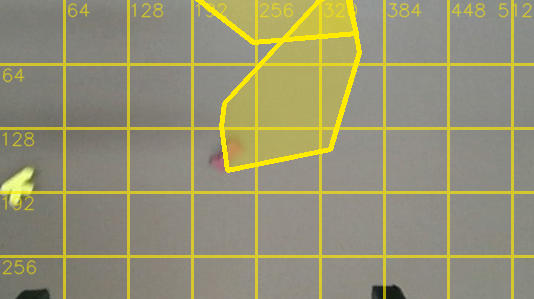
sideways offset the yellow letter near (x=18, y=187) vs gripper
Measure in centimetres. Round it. left by 21
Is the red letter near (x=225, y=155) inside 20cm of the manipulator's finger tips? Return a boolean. false
